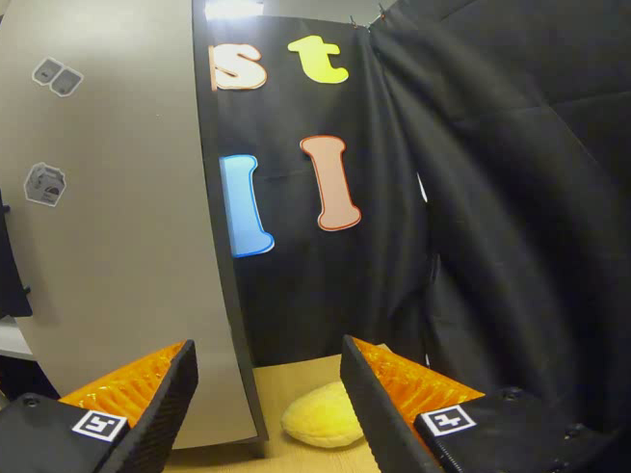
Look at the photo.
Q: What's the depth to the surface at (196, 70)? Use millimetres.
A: Roughly 250 mm.
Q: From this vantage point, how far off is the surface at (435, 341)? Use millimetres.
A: 931 mm from the camera.
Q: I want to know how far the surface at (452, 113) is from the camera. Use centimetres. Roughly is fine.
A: The depth is 77 cm.
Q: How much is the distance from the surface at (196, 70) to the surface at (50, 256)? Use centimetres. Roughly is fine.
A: Roughly 27 cm.
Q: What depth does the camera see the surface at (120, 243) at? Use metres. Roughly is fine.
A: Estimated at 0.26 m.
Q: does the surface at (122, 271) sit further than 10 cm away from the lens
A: Yes.
